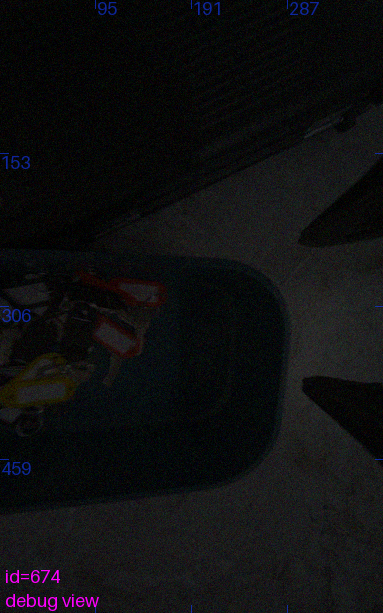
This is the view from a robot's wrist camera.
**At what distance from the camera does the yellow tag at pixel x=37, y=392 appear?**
Around 17.5cm.

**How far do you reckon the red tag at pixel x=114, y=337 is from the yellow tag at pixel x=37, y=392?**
Around 7.0cm.

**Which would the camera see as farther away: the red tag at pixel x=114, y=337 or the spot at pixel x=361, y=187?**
The red tag at pixel x=114, y=337.

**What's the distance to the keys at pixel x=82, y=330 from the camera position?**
Around 18.3cm.

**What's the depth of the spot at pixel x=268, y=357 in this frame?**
Around 16.5cm.

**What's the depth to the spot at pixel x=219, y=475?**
Around 16.0cm.

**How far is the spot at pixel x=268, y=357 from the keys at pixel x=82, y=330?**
Around 14.3cm.

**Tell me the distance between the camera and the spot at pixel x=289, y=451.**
Around 24.5cm.

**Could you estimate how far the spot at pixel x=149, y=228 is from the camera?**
Around 18.5cm.

